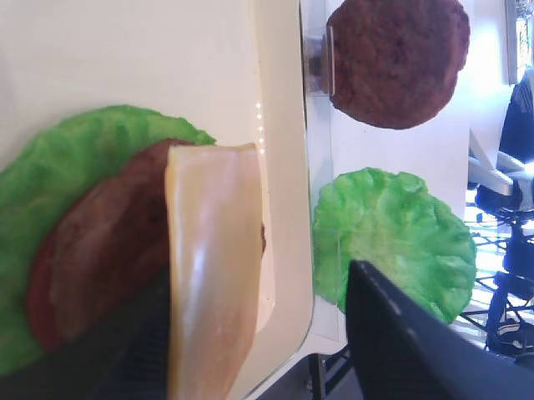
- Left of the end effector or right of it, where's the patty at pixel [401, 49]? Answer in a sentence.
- In this image, the patty at pixel [401, 49] sits on the gripper's right.
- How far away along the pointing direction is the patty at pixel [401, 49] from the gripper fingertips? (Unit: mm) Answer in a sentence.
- The approach-axis offset between the TCP and the patty at pixel [401, 49] is 148mm.
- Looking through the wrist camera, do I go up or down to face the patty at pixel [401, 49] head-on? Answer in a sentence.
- To aim directly at the patty at pixel [401, 49], the end effector must shift, in its own camera frame, up.
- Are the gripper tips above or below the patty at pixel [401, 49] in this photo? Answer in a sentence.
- The gripper tips appear below the patty at pixel [401, 49] in the photo.
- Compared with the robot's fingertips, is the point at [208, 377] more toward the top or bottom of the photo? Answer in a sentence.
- The point at [208, 377] is closer to the bottom edge than the robot's fingertips.
